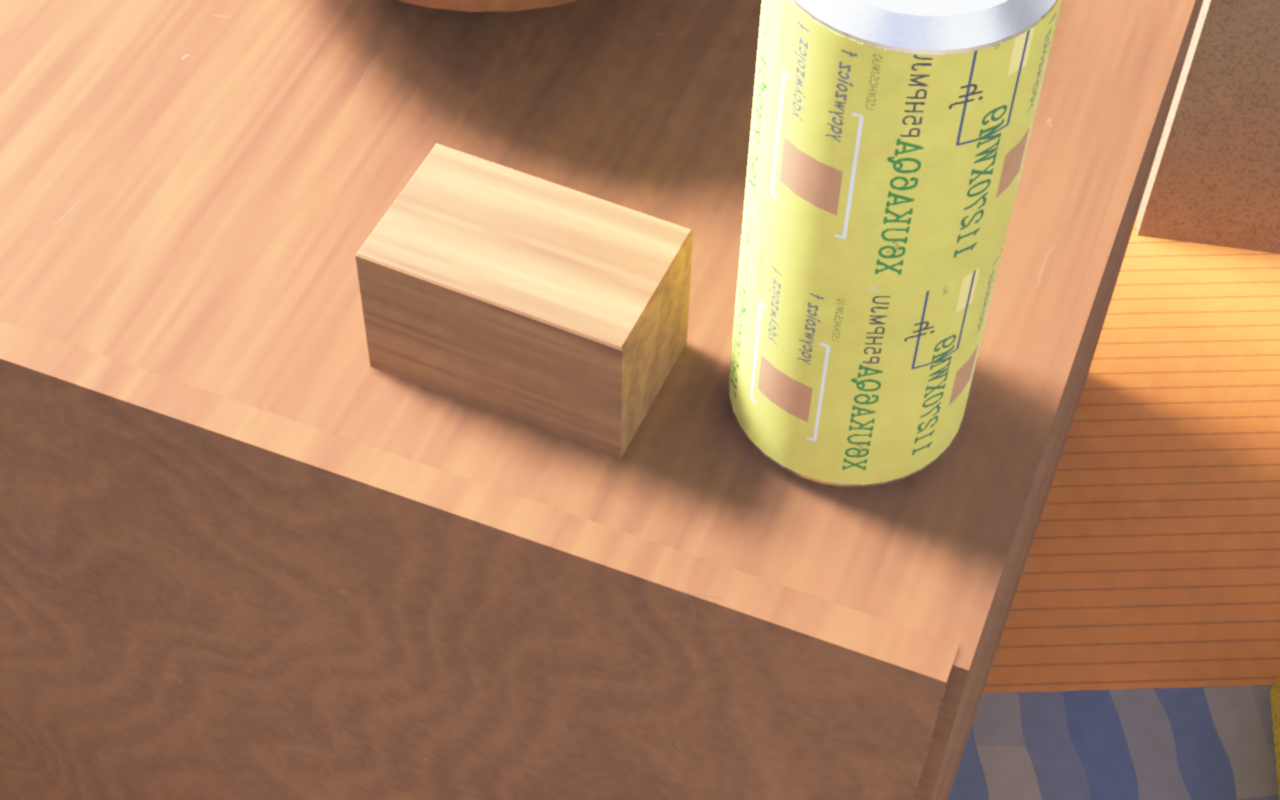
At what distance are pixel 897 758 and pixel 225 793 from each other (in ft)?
0.814

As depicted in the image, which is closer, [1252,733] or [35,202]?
[35,202]

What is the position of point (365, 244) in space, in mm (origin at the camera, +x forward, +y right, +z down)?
(433, -59, -33)

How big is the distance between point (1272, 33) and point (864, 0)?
1.817 feet

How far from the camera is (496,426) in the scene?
452 mm

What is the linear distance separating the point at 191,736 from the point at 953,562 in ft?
0.844

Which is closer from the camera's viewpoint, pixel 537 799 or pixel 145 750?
pixel 537 799

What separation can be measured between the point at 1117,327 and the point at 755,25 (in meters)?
0.420

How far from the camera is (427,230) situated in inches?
17.16

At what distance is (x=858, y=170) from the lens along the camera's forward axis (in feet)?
1.195

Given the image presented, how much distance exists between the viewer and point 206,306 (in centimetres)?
47.2

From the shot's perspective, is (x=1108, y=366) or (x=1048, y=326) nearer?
(x=1048, y=326)

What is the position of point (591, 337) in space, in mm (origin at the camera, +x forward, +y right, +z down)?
(418, -10, -13)

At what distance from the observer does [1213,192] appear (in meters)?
0.914

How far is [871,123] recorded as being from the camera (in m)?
0.355

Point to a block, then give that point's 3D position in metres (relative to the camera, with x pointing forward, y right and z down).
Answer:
[526, 298], at (0.424, -0.024, -0.021)

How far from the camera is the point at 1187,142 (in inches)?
35.18

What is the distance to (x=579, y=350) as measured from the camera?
423mm
